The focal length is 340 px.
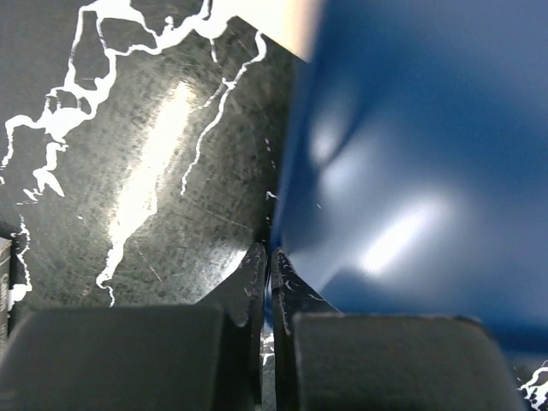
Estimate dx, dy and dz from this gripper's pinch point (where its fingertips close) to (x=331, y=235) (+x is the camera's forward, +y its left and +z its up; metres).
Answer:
(0.001, -0.027, 0.007)

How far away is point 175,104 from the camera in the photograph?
4.92 inches

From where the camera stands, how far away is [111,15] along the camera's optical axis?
0.113 m

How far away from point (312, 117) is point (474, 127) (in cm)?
6.5

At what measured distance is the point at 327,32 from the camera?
4.55 inches

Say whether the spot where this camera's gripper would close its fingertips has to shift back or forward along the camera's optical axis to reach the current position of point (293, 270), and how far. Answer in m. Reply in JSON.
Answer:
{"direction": "back", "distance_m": 0.036}

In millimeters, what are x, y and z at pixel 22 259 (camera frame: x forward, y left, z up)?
(149, 114, -23)

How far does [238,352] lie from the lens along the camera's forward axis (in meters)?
0.046

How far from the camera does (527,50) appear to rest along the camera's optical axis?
118 millimetres

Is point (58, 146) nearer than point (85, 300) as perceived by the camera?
Yes

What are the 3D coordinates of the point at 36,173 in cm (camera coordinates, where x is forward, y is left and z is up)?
(13.4, 9.7, 1.4)

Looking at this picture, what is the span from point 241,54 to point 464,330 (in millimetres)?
113

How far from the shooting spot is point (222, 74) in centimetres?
12.1

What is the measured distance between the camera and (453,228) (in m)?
0.149

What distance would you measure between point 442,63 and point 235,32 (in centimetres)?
7.5

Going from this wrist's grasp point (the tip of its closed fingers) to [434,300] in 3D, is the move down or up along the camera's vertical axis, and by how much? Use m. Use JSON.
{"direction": "down", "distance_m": 0.027}

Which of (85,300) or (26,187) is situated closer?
(26,187)

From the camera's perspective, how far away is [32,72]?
0.119 metres

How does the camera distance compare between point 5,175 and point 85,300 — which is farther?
point 85,300

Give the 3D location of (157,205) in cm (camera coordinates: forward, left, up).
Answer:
(14.1, 5.0, 0.2)

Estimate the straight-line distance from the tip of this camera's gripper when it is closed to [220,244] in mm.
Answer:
23

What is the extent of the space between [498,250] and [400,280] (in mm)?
47

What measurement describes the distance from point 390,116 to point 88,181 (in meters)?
0.123

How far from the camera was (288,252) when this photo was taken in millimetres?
153

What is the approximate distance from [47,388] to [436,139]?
0.458 feet
